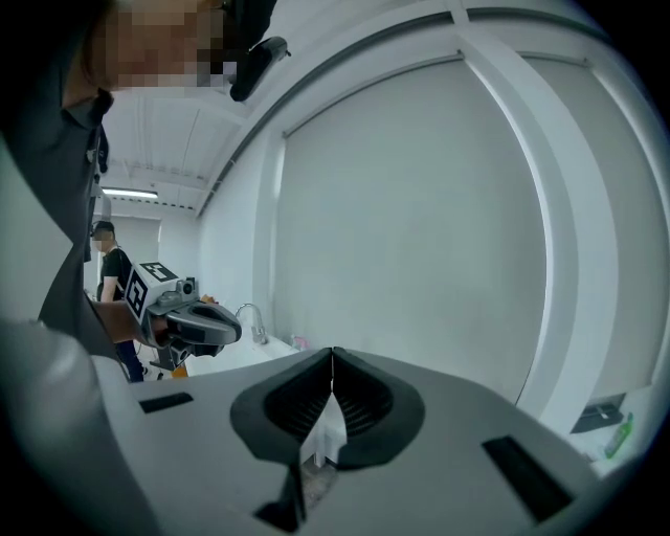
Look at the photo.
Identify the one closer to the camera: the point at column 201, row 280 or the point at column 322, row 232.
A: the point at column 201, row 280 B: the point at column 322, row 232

B

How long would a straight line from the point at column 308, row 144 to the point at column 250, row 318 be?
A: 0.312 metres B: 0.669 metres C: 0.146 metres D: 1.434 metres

D

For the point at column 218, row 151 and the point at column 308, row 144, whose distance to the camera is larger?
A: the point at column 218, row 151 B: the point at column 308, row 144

A

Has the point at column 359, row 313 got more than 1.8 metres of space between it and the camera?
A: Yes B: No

B

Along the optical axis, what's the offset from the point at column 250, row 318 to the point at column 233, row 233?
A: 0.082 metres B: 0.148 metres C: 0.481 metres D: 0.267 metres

D

